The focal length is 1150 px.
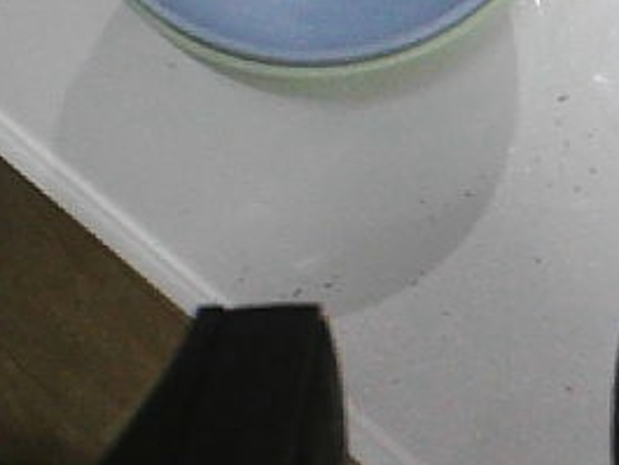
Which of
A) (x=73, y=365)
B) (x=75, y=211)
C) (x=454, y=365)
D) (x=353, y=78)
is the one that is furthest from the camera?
(x=73, y=365)

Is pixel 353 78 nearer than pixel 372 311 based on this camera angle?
Yes

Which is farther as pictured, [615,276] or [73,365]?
[73,365]

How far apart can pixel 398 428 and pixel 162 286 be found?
0.262 feet

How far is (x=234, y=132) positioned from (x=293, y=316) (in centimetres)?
24.9

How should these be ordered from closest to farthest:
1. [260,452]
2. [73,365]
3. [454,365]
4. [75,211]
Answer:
[260,452] < [454,365] < [75,211] < [73,365]

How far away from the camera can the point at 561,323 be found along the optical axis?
1.057 ft

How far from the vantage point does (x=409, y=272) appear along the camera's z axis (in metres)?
0.333

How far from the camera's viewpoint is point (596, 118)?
1.116ft

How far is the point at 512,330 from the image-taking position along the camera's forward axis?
1.062 feet

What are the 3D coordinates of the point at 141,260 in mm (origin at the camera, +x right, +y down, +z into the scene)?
(-48, 7, 347)

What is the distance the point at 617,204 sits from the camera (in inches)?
13.03

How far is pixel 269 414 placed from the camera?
9.7 centimetres

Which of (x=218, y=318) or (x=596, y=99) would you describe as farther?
(x=596, y=99)

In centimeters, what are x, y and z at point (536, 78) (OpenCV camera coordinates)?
(6.9, -4.7, 34.7)

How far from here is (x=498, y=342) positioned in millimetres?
323

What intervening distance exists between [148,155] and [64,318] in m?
0.822

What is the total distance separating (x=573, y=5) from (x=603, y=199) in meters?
0.066

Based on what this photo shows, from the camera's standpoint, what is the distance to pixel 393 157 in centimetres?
34.4

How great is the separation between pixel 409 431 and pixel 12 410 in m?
0.869

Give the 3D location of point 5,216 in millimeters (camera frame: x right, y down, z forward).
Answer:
(-297, -19, 1194)

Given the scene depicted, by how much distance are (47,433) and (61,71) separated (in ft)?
2.618

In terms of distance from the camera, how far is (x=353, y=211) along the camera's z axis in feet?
1.118
